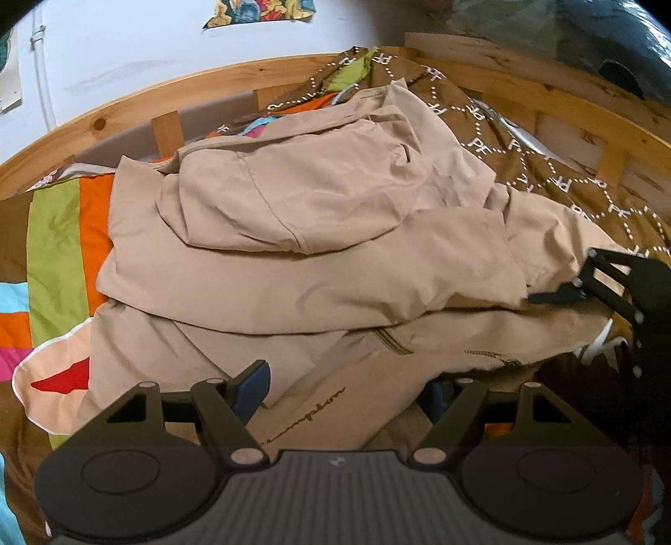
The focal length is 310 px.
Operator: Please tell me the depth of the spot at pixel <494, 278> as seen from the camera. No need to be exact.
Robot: 28 cm.
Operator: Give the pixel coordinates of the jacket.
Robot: <319, 251>
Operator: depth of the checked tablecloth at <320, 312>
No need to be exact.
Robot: Not in frame.
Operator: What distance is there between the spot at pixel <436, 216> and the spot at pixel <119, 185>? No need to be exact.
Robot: 39 cm.
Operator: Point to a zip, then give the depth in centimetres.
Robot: <394, 341>, 25 cm
